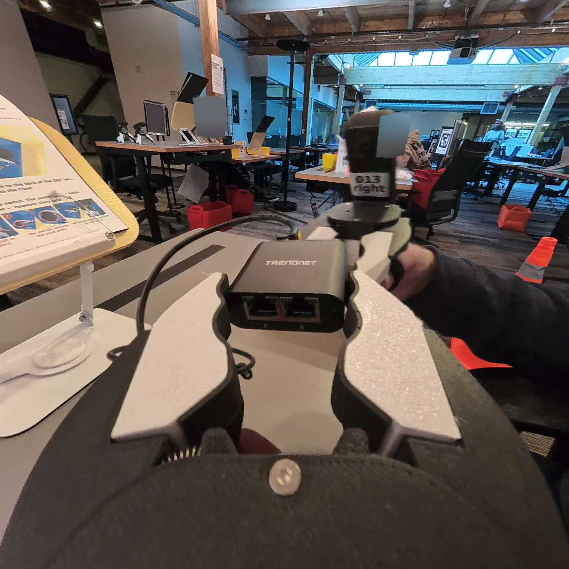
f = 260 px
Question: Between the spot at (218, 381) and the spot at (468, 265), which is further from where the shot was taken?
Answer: spot at (468, 265)

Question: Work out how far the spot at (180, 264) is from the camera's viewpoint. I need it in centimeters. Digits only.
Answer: 71.2

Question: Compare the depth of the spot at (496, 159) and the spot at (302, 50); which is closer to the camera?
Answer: spot at (302, 50)

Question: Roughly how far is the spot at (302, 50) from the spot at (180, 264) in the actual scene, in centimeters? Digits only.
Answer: 372.0

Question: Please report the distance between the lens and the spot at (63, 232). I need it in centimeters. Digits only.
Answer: 35.7

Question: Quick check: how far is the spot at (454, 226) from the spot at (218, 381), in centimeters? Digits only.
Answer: 451.1

